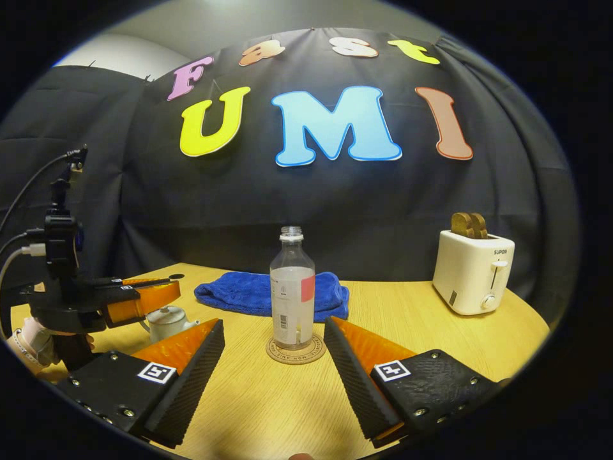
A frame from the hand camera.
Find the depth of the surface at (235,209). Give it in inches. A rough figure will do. 25 inches.
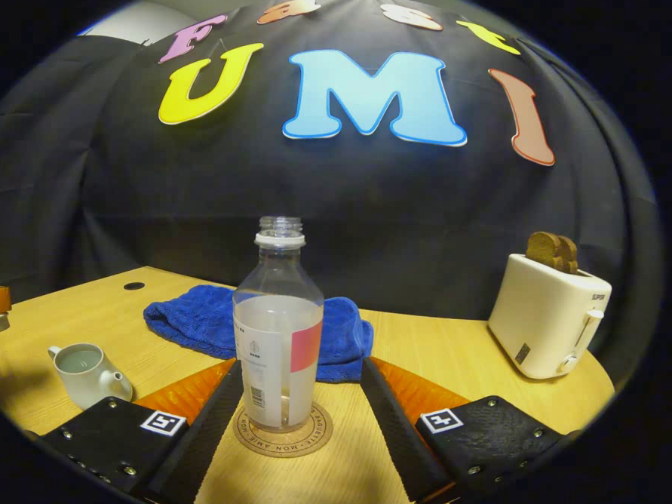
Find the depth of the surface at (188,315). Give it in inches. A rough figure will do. 12 inches.
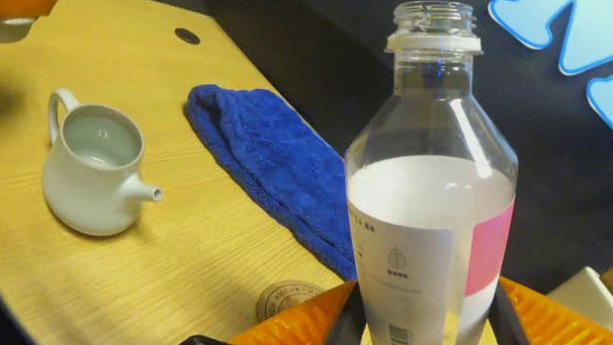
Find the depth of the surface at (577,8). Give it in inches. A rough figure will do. 11 inches.
